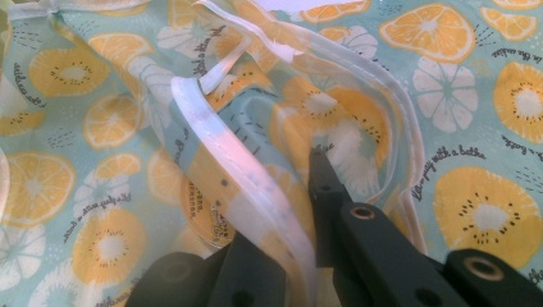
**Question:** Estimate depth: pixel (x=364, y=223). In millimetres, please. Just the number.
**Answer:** 68

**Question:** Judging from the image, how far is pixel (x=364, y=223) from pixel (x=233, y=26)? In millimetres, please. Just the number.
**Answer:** 160

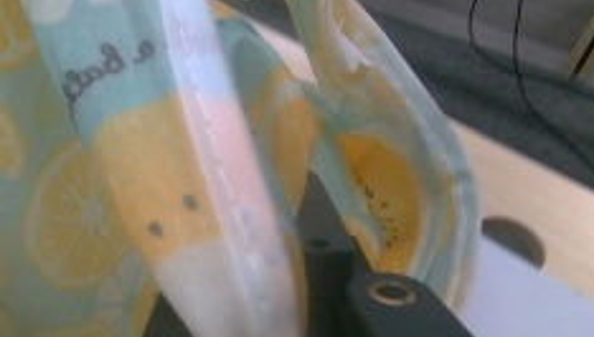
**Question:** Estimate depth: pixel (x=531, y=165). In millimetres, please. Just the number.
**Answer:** 458

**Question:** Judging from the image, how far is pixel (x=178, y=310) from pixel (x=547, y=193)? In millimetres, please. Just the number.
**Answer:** 420

